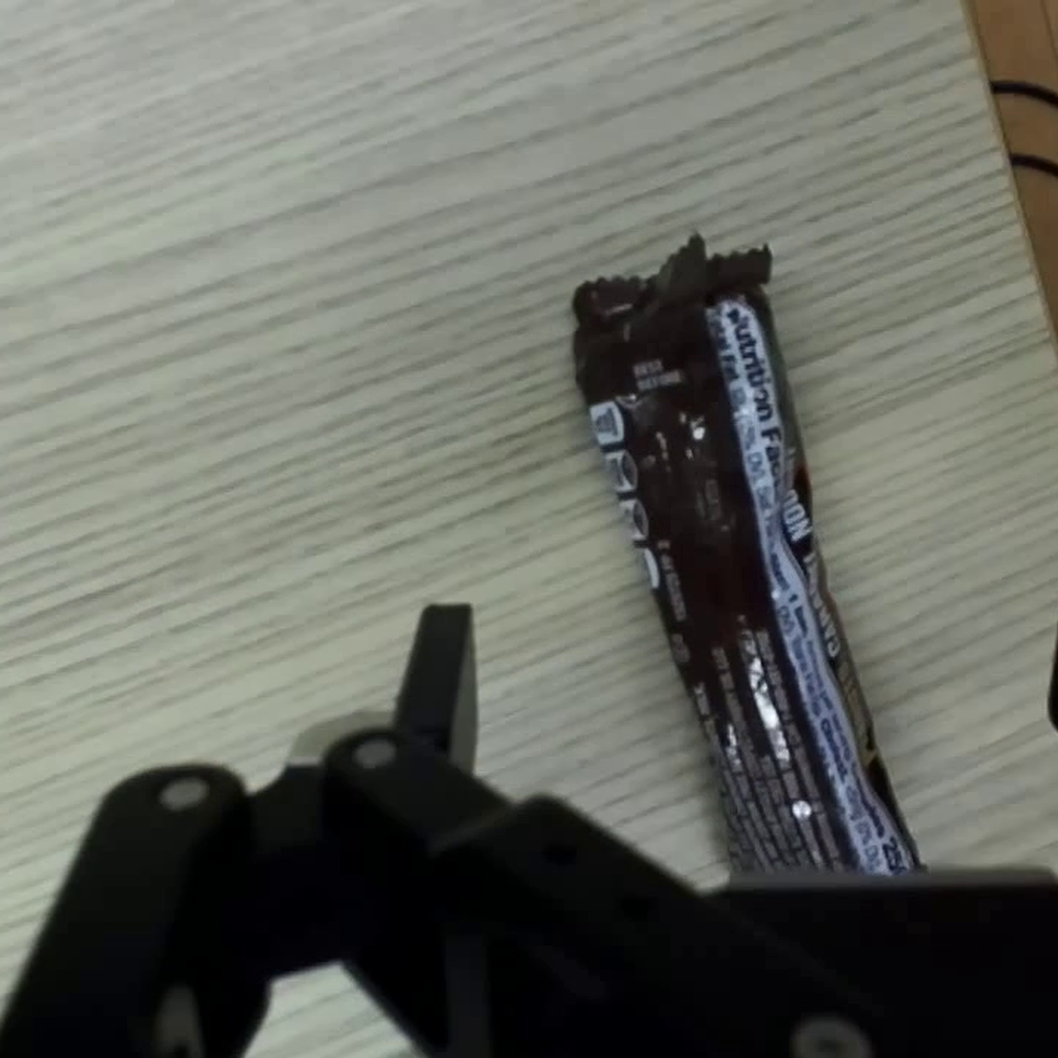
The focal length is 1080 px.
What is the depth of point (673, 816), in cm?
21.1
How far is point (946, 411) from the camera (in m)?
0.204
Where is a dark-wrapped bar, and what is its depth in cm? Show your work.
Location: (741, 591)
Edge pixels: (650, 591), (819, 549)
Size in the image = sqrt((819 - 650)^2 + (591 - 549)^2) = 174 px
Real size: about 2.9 cm
Distance from the camera = focal length * real size / size in the image = 1080 * 2.9 / 174 = 18.0 cm
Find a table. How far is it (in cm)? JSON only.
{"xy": [123, 371], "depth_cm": 18.7}
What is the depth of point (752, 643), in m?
0.180
